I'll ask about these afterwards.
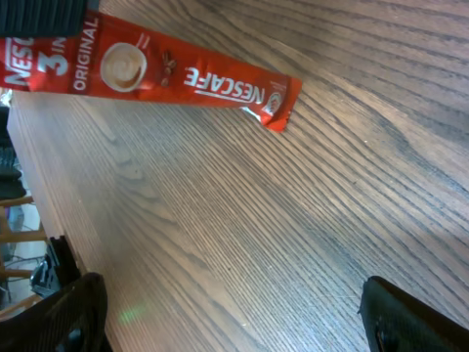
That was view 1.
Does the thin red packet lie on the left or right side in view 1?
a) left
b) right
a) left
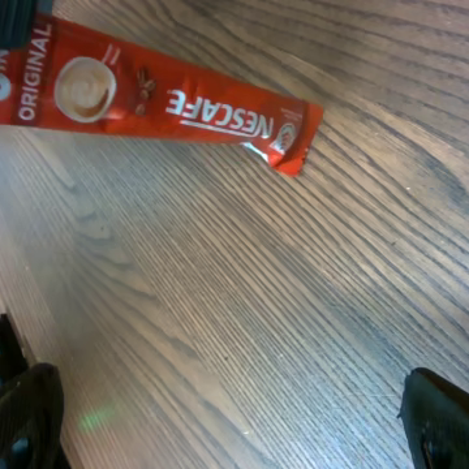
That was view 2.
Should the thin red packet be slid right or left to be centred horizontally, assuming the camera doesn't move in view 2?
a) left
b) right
b) right
